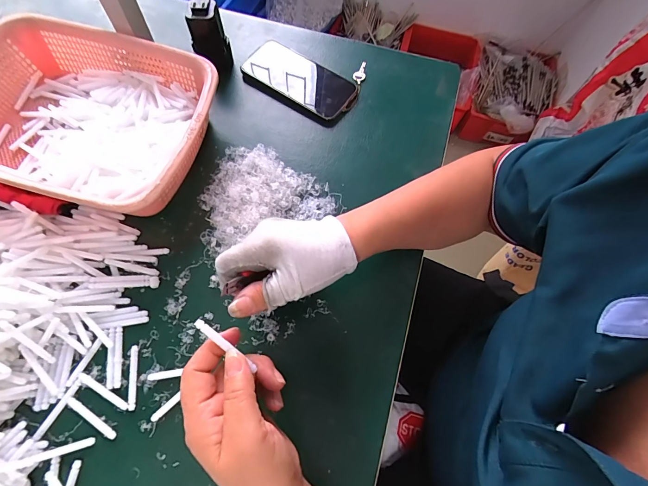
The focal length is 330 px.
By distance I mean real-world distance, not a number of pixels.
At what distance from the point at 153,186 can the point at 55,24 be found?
0.902 feet

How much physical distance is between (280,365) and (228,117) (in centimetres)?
33.8

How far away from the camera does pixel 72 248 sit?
0.354 m

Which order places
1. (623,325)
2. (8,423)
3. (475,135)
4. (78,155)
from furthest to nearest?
1. (475,135)
2. (78,155)
3. (8,423)
4. (623,325)

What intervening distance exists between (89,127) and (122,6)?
152 millimetres

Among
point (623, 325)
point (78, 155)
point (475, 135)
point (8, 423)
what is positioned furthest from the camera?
point (475, 135)

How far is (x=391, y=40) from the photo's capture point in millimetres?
1376

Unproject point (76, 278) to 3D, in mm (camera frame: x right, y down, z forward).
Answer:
(-264, 38, 346)

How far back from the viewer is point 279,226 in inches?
11.54

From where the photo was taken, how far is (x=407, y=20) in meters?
1.369

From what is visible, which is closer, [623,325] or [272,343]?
[623,325]

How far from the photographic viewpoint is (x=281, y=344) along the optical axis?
13.65 inches

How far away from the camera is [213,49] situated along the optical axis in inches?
17.42

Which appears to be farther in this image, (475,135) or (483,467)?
(475,135)

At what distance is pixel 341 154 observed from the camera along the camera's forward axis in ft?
1.432

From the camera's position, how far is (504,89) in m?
1.268

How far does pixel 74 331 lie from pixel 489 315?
509mm

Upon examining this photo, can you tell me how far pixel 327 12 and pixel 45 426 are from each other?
4.905 feet

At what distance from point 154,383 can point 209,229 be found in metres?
0.168

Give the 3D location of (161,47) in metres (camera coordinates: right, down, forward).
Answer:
(-0.194, -0.233, 0.388)

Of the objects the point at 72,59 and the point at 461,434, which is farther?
the point at 72,59

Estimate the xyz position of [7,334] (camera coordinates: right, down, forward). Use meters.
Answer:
(-0.293, 0.084, 0.298)

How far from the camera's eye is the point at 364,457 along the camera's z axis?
0.316m
